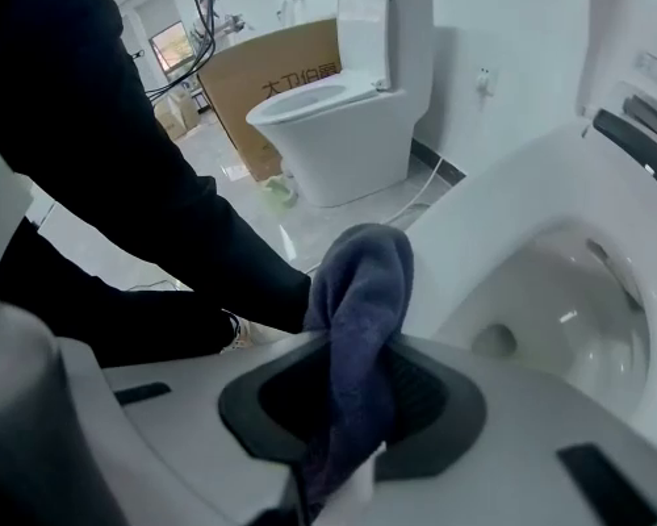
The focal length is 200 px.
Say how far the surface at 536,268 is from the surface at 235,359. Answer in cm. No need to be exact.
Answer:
39 centimetres
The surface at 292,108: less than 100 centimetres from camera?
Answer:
Yes
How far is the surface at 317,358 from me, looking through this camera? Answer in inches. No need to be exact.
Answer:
3 inches
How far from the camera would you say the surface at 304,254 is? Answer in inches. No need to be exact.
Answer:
28 inches
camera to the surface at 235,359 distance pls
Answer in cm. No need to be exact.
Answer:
8 centimetres
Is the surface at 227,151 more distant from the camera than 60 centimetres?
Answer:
Yes
